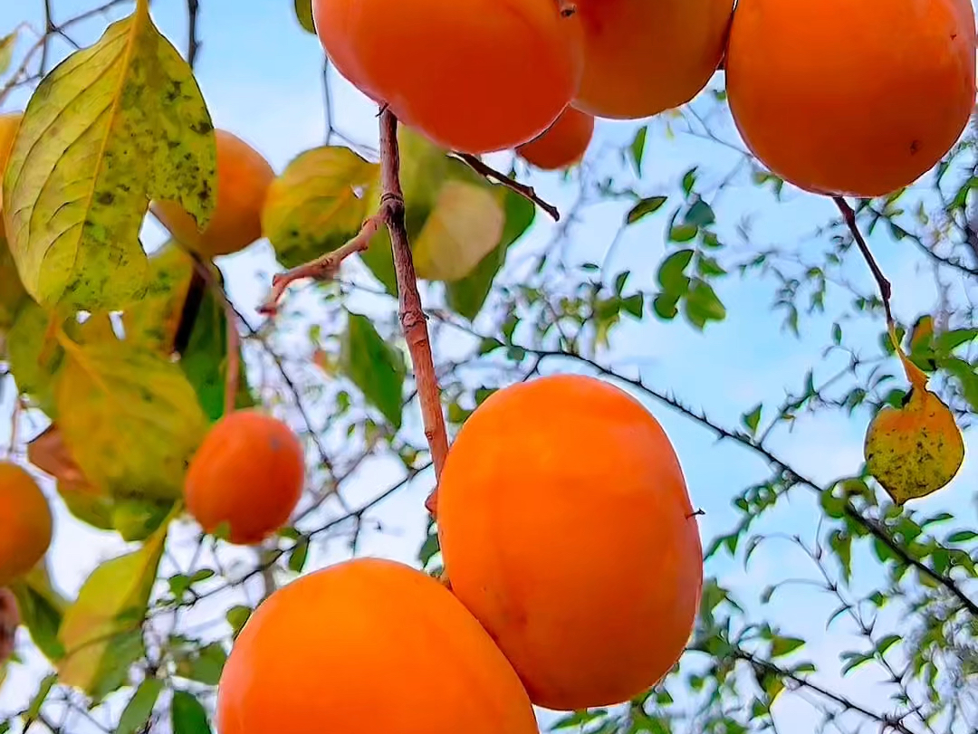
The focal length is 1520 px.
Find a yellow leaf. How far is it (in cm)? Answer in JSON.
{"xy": [110, 619], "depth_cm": 55.9}
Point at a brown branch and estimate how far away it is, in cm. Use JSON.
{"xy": [410, 298], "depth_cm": 33.0}
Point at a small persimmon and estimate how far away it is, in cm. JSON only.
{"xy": [572, 539], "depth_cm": 30.5}
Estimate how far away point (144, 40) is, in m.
0.393
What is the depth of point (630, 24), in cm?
34.0
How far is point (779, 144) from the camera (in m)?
0.348
